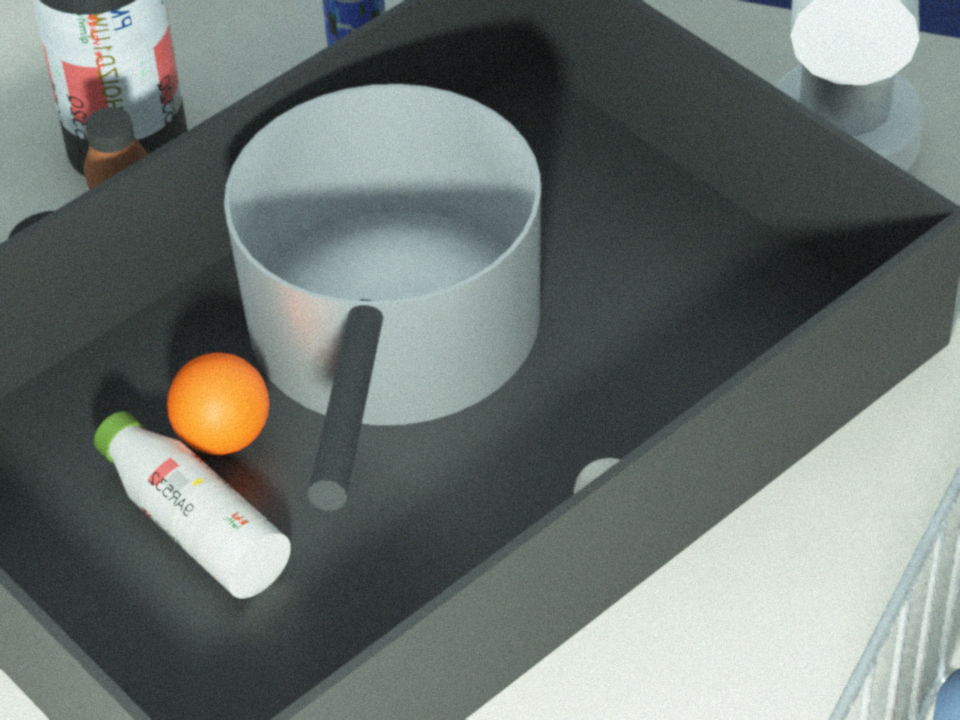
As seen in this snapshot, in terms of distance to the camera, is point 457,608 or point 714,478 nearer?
point 457,608

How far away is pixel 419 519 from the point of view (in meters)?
1.54

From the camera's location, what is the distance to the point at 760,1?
321.1 cm

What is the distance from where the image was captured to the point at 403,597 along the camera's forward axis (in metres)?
1.50

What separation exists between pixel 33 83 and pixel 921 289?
68.6 cm

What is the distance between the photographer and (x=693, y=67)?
1673 millimetres

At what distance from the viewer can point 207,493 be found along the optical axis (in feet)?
4.94

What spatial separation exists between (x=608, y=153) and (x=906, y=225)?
10.14 inches

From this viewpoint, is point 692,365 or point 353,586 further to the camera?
point 692,365

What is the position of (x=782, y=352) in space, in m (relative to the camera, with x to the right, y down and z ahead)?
(0.178, -0.004, 1.470)

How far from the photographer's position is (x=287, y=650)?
148.2cm

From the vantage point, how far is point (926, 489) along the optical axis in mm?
1549

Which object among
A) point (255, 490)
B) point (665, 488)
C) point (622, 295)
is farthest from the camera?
point (622, 295)

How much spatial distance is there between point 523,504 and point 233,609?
0.19 m

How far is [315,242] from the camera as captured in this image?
1.71 metres

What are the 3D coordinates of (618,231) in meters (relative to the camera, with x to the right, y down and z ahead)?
(0.095, -0.088, 1.707)

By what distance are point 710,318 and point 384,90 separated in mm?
262

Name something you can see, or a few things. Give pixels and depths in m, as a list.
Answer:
- pot (386, 235): 1.708 m
